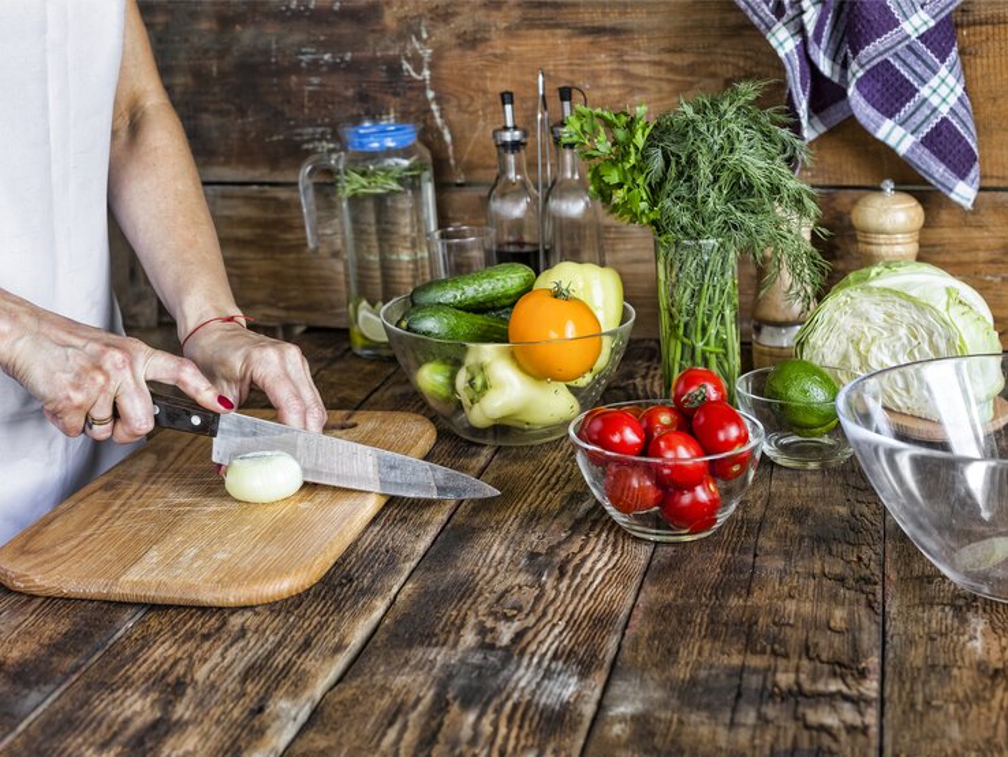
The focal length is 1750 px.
teleop here, will the glass bowl with vegetables located at column 512, row 347 fit between the pads at 1 foot open? Answer yes or no.
yes

What is the length of the glass vase with herbs located at column 706, row 211 at its widest or tallest, whichever is longer, in feet?
0.7 feet

Please estimate how far the glass bowl with vegetables located at column 512, row 347 lies from the glass vase with herbs located at column 706, row 211. Answer in feet.
0.6 feet

